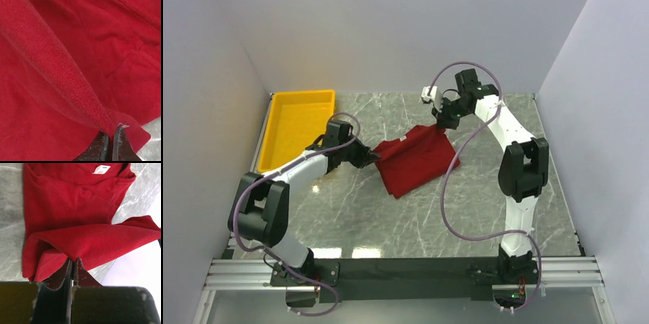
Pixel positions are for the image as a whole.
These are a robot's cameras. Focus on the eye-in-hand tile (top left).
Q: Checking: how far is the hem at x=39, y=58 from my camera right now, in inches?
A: 5
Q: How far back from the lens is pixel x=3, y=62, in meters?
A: 0.26
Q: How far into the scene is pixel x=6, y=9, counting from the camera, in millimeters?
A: 140
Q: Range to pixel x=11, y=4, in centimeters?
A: 14
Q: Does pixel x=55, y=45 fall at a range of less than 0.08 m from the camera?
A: no
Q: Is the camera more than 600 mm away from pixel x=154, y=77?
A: no
